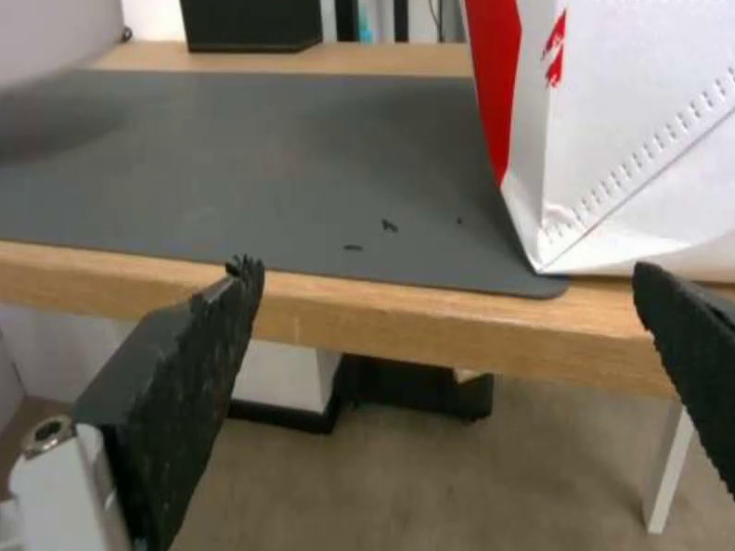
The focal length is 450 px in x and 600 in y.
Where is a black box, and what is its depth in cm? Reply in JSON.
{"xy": [237, 9], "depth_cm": 72.9}
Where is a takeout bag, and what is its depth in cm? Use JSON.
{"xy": [670, 83], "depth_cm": 18.2}
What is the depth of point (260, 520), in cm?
102.1
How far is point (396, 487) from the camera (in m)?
1.062
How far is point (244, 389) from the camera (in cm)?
125.1
